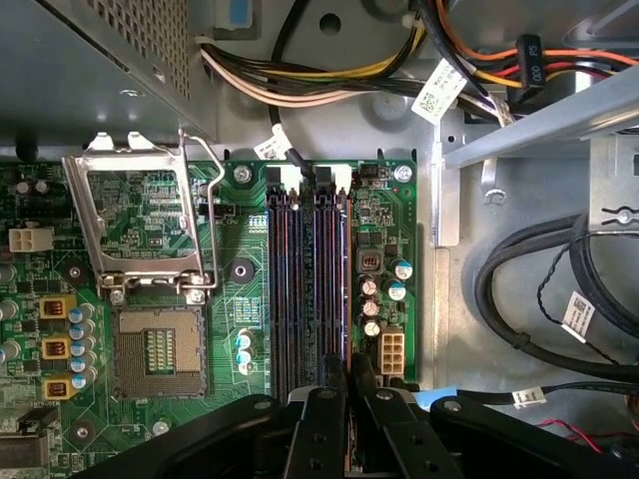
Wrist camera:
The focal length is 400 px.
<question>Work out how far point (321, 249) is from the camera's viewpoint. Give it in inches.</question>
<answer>I'd say 6.6 in.</answer>
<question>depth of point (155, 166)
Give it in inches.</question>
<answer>I'd estimate 6.0 in.</answer>
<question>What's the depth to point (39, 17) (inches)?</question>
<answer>Approximately 2.7 in.</answer>
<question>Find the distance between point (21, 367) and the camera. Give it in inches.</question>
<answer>I'd say 7.0 in.</answer>
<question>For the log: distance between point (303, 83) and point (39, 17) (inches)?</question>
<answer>Around 4.6 in, point to point.</answer>
